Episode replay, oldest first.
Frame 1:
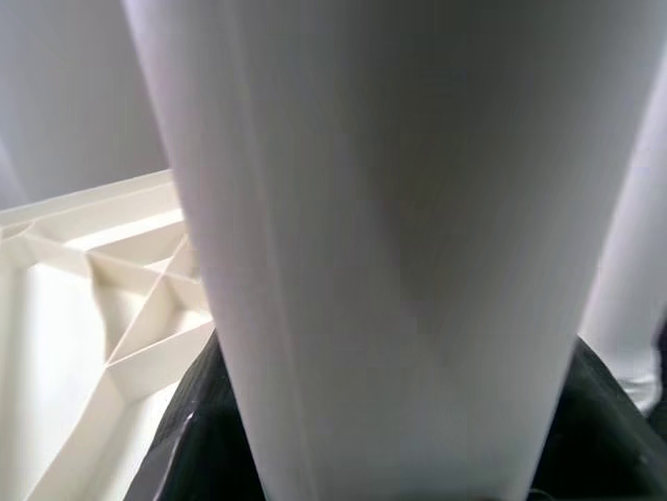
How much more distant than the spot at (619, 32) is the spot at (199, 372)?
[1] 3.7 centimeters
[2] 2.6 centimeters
2
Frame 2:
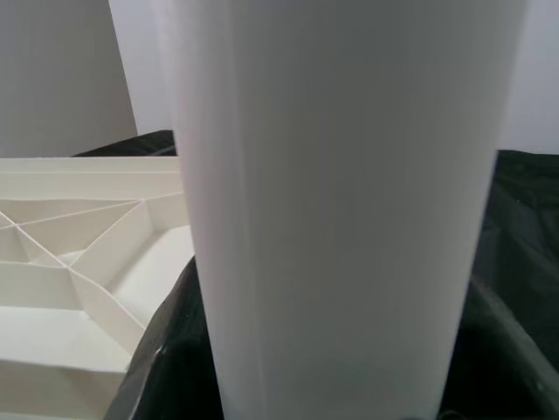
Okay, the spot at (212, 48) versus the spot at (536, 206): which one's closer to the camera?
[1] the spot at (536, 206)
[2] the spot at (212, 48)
2
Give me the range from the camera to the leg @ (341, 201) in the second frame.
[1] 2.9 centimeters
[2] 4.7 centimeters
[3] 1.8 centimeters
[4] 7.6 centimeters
2
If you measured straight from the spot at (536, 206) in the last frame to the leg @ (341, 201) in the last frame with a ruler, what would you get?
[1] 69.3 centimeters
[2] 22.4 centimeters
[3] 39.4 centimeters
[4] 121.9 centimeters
3
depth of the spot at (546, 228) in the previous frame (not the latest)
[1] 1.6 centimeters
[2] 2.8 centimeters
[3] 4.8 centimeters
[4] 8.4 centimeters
3
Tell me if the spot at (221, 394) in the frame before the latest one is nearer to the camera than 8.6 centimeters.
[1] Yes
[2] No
1
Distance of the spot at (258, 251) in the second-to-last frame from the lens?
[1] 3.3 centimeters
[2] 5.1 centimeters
2
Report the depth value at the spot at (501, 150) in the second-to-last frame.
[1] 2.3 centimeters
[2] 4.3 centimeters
2
